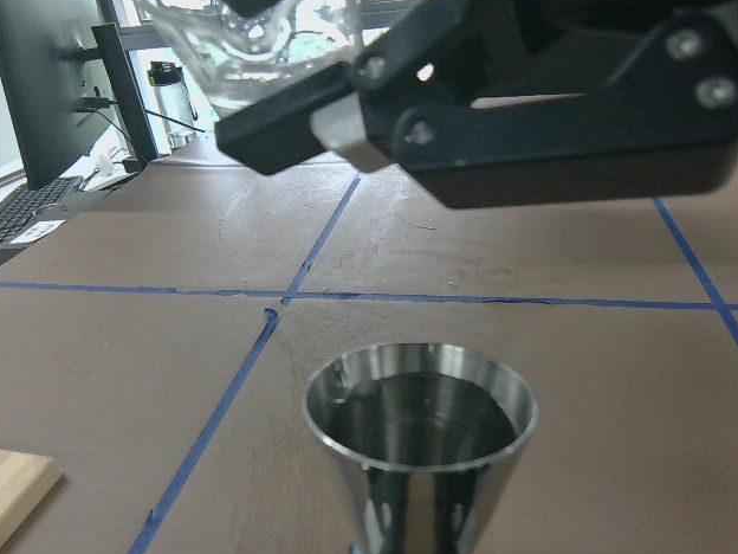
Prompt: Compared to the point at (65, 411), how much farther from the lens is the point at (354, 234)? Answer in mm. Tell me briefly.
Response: It's 229 millimeters deeper.

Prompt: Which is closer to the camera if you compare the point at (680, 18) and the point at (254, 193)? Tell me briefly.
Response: The point at (680, 18).

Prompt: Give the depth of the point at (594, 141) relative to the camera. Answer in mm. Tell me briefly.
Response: Somewhere near 103 millimeters.

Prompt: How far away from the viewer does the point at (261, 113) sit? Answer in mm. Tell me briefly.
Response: The depth is 158 millimeters.

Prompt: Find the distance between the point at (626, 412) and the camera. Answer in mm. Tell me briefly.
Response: 384 millimeters, roughly.

